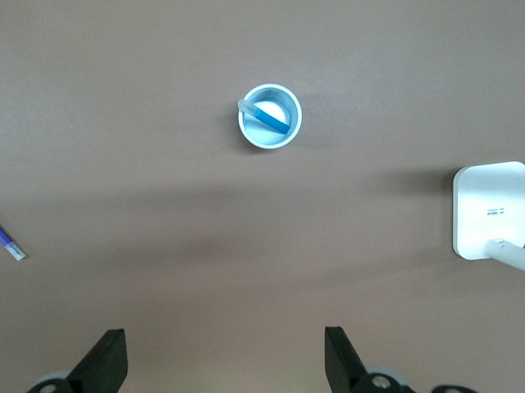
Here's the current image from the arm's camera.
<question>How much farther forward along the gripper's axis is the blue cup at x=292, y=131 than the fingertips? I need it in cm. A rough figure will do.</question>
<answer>34cm.</answer>
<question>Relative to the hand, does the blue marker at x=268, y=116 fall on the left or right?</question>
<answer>Right.</answer>
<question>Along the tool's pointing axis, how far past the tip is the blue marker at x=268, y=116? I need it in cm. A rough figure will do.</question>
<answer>38cm.</answer>
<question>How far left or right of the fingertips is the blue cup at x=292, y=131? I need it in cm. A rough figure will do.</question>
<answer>8cm to the right.</answer>
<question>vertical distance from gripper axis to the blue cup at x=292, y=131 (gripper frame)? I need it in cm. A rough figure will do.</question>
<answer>14cm up.</answer>
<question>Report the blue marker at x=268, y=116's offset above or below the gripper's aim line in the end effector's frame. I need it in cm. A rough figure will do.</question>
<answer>16cm up.</answer>
